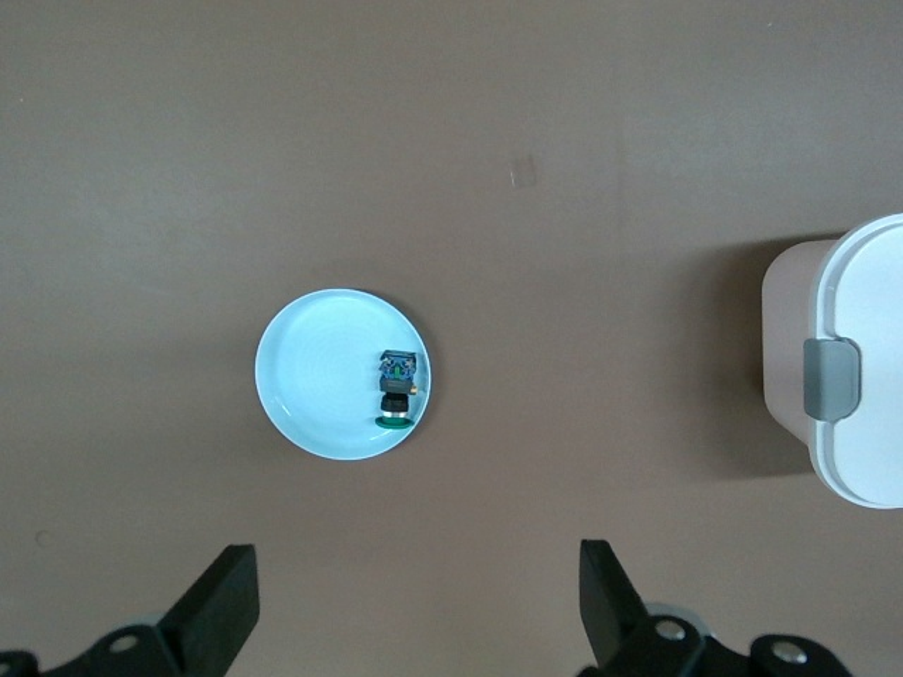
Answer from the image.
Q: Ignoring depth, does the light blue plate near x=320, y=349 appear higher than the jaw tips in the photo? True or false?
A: True
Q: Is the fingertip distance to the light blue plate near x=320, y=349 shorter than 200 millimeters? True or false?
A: False
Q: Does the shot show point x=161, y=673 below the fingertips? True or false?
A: True
